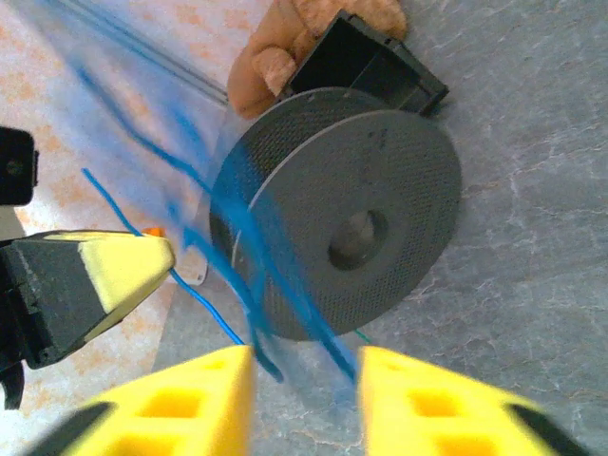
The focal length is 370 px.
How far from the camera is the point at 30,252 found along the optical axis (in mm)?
175

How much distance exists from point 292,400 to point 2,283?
0.321 metres

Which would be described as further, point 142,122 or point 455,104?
point 142,122

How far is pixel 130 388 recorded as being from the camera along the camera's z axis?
6.9 centimetres

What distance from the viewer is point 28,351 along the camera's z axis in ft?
0.599

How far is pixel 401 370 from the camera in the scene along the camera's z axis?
78mm

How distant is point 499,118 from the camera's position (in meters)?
0.342

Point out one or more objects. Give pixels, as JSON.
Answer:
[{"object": "spool", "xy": [351, 218]}]

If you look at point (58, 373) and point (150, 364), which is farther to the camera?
point (150, 364)

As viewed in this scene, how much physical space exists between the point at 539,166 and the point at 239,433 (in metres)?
0.321

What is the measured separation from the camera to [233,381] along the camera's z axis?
7.2 cm

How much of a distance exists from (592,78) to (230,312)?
0.501 meters

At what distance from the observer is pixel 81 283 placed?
0.564 ft

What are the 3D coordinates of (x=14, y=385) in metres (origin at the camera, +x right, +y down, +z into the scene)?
(-0.149, 0.082, 0.188)

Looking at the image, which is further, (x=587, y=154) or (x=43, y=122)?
(x=43, y=122)

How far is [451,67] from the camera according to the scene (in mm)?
401

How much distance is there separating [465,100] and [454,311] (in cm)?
21.2

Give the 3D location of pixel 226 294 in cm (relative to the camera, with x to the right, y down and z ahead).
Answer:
(-12.8, 10.9, 58.4)
